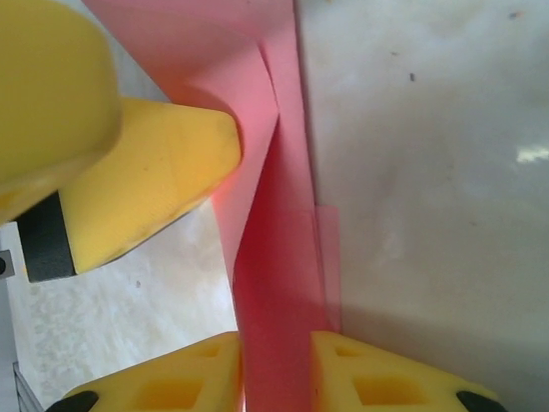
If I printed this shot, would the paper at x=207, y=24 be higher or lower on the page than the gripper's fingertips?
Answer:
higher
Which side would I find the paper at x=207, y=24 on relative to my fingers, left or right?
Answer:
left
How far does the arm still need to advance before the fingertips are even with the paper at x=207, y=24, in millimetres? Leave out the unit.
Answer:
45
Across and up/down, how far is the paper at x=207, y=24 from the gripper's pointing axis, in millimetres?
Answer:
left 19; up 69
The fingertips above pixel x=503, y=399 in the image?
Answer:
yes
